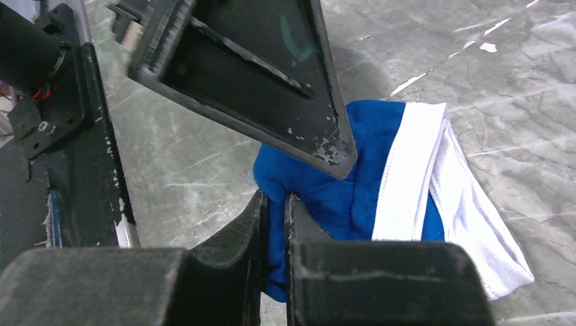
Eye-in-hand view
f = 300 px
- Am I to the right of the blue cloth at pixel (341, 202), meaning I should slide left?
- No
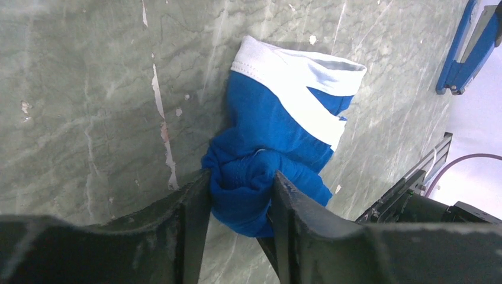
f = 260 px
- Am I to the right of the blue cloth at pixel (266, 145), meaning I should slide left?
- No
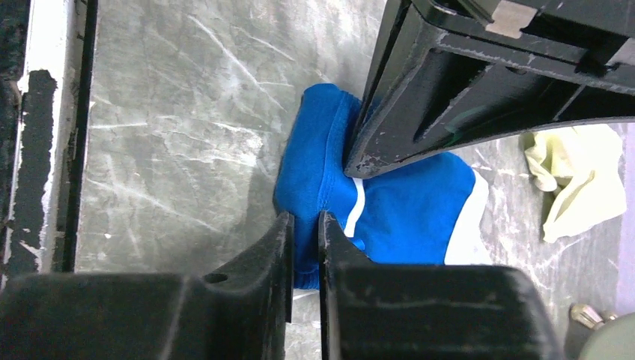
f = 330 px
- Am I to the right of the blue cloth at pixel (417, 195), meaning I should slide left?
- No
